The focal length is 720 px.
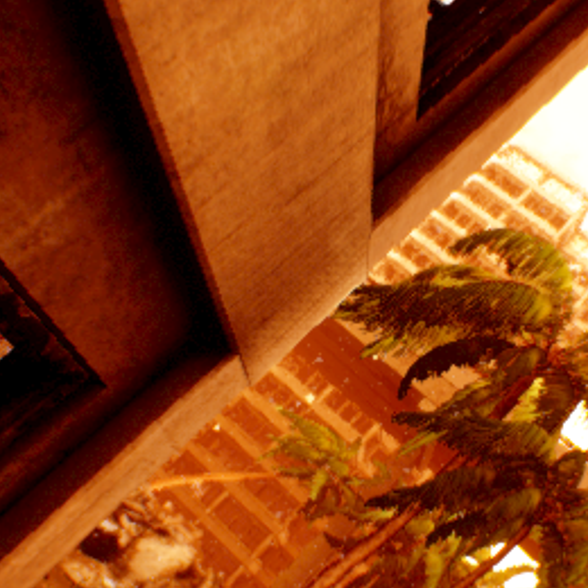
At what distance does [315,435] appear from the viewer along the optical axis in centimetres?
3439

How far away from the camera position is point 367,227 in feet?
8.67

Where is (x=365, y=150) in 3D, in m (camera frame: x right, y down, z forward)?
(0.23, -0.44, 2.24)

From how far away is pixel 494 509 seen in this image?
10.2 metres

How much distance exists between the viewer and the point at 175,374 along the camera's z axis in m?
2.49

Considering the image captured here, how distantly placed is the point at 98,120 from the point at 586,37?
2.44 metres

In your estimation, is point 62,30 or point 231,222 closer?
point 62,30

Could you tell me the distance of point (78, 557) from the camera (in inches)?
723

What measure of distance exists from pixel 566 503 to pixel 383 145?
11.0 meters

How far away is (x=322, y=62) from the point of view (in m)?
1.78

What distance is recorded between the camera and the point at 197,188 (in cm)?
174

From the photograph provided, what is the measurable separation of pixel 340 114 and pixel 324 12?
0.36 m

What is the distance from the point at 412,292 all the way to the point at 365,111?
1219cm

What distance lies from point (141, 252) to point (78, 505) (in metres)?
0.91

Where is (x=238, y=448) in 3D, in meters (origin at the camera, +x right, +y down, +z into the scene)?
(-4.06, 12.35, 57.69)

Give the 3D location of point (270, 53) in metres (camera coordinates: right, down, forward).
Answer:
(-0.04, -0.52, 1.62)

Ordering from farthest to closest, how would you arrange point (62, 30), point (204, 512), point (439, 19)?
point (204, 512) → point (439, 19) → point (62, 30)

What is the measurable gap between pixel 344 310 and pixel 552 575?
708 centimetres

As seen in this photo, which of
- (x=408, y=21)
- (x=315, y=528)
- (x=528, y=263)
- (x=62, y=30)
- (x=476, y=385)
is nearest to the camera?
(x=62, y=30)

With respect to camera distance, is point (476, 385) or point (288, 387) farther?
point (288, 387)

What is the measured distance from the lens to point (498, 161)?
68884mm

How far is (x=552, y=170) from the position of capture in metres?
68.0

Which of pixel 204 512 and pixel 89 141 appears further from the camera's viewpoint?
pixel 204 512
